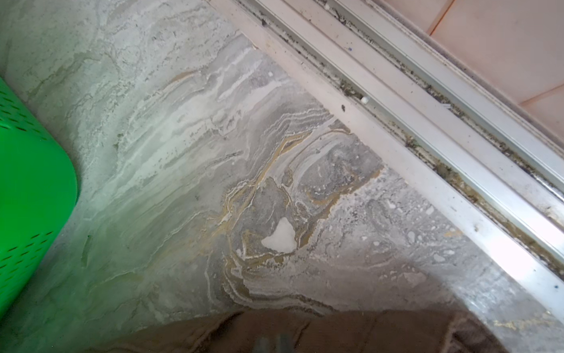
the surface at (171, 9) / the surface at (50, 137) distance ... 4.5 inches
distance from camera to the surface at (171, 9) ... 6.8 inches
the surface at (65, 350) vs the surface at (285, 78) nearer ... The surface at (285, 78)
front-most of the surface at (50, 137), the surface at (358, 313) ... The surface at (358, 313)
range to the surface at (360, 92) ... 6.8 inches
